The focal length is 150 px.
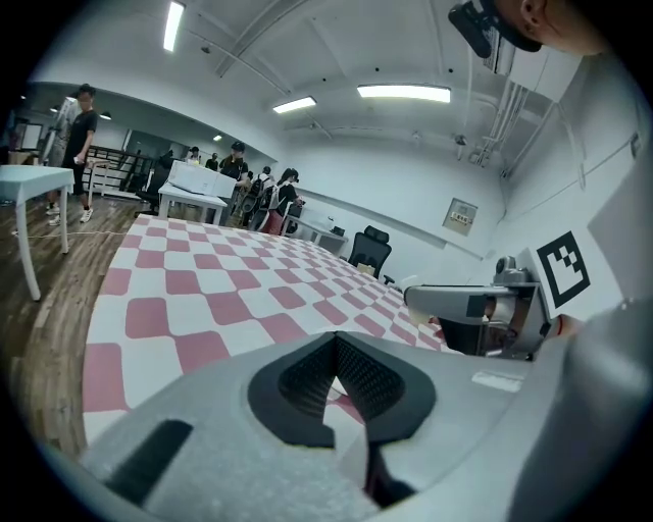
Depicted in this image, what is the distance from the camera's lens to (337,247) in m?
3.212

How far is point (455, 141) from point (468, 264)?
1944 millimetres

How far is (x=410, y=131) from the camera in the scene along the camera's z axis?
212.0 cm

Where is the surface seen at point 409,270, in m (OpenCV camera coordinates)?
(1.403, 0.219, 2.560)

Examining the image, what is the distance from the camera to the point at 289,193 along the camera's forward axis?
7.758 feet

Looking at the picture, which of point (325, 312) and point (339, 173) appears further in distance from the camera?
point (339, 173)

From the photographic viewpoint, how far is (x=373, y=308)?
483mm

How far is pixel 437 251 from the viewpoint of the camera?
231.9cm

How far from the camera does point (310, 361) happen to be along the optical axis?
75mm

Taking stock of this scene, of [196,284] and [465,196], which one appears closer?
[196,284]

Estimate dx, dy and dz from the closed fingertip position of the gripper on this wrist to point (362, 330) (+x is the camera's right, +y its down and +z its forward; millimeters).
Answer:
(68, 119, 232)

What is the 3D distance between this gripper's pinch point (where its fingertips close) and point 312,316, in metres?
0.232

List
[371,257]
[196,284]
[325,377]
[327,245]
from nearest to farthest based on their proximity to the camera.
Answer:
[325,377], [196,284], [371,257], [327,245]

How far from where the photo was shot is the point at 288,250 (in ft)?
2.307

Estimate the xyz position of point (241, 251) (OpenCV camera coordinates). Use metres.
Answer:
(-0.300, -0.024, 0.475)

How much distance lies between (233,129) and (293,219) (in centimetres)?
297.1

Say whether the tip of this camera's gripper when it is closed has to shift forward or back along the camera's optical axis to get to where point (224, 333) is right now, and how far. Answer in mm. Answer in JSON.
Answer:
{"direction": "forward", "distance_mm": 77}

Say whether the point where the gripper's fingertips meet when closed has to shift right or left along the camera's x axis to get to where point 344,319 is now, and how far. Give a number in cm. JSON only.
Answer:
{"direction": "right", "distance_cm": 2.5}

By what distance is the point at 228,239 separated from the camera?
521 mm

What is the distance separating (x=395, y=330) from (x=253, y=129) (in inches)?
199.84

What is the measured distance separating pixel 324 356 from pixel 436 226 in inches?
114.75

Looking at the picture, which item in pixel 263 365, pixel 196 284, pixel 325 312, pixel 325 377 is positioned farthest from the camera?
pixel 325 312

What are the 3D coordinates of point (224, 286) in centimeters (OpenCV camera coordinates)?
(-22.0, 6.0, 28.2)

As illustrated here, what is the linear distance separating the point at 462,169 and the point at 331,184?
107.39 inches

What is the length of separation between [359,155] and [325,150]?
102.9 cm

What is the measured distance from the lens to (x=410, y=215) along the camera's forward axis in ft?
8.301

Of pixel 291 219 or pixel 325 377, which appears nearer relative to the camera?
pixel 325 377
